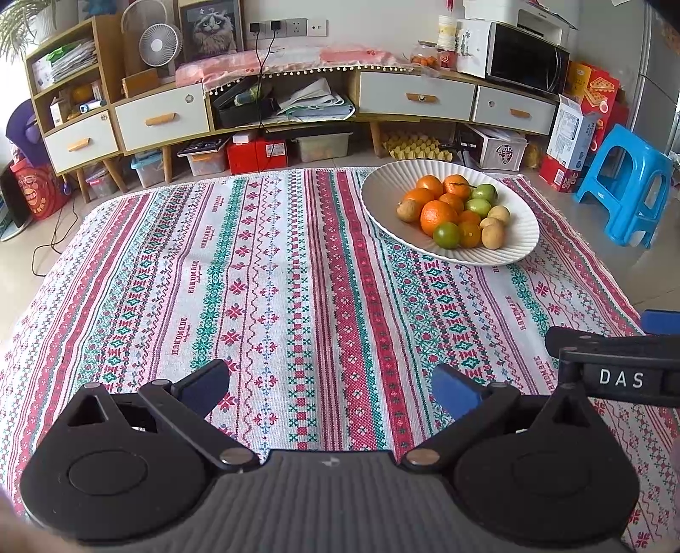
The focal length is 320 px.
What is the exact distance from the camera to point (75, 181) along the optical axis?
1.05m

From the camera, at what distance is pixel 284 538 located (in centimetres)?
3.8

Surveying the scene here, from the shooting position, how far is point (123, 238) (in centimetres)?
35.9

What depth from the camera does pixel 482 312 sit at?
0.902ft

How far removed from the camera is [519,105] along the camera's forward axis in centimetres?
101.3

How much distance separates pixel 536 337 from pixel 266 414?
24.5cm

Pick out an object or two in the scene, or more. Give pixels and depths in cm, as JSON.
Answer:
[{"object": "patterned tablecloth", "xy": [264, 277], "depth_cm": 29.7}, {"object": "white ribbed plate", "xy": [521, 220], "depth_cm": 32.0}]

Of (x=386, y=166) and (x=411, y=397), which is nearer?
(x=411, y=397)

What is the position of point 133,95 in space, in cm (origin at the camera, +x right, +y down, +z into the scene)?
(-71.9, -71.2, 82.4)

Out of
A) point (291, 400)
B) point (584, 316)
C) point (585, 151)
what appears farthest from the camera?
point (585, 151)

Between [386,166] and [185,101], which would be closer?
[386,166]

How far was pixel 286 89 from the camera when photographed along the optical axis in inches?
41.20

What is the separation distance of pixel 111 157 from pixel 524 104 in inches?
68.75

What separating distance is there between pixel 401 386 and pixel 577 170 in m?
1.51

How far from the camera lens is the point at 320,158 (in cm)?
120.9

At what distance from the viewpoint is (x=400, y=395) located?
0.731 feet

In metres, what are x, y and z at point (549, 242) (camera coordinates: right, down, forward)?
(0.289, -0.064, 0.342)

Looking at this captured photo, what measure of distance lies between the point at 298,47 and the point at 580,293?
116.8 centimetres
